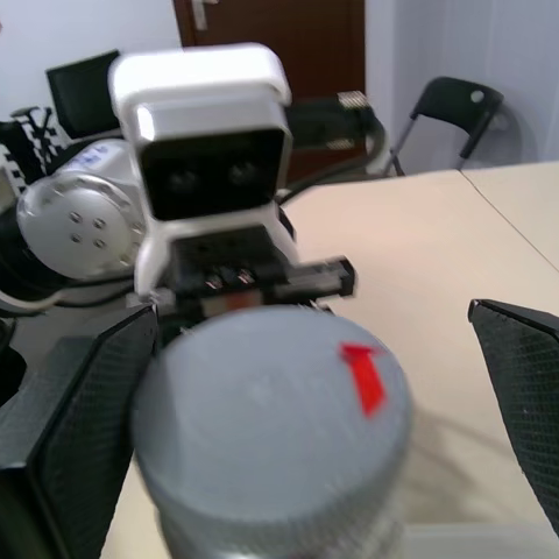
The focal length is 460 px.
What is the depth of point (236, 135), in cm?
12.2
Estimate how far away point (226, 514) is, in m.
0.063
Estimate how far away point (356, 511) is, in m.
0.066
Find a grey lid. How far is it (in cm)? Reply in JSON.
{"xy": [262, 457], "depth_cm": 6.9}
